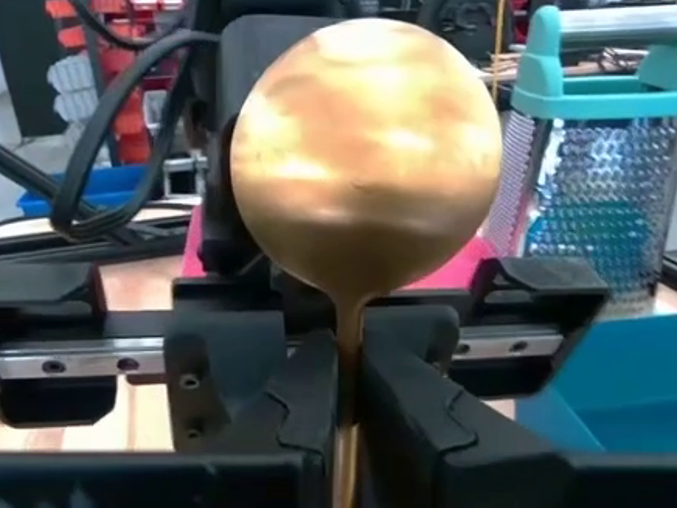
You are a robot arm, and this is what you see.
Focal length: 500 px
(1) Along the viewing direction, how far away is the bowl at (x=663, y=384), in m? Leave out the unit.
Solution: 0.357
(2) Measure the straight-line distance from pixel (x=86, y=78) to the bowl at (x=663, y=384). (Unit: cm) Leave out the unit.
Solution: 248.1
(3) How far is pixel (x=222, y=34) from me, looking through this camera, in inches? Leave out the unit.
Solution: 6.4
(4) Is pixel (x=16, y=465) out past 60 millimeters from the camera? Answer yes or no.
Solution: no
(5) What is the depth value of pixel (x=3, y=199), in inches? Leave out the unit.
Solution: 106.7
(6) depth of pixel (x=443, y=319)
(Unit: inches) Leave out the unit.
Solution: 5.3
